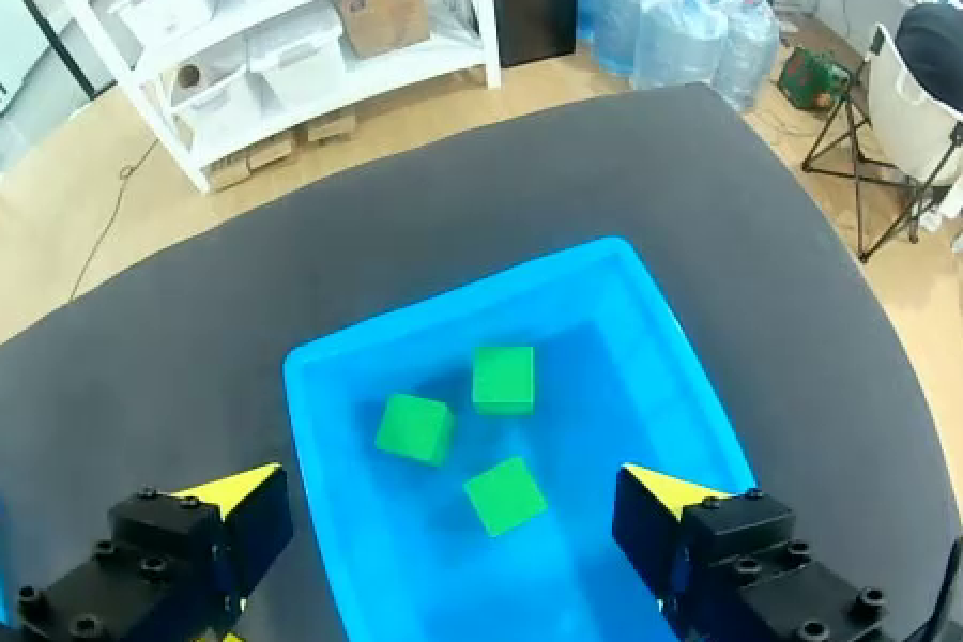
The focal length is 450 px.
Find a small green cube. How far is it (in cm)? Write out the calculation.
Pixel: (418, 424)
Endpoints: (408, 456), (425, 398)
Size in the image = √((425 - 408)² + (456 - 398)²) = 60 px
Actual size ≈ 3.0 cm
Depth = focal length · actual size / size in the image = 450 · 3.0 / 60 = 22.5 cm
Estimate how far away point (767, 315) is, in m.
0.25
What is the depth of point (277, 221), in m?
0.33
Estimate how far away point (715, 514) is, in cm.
7.7
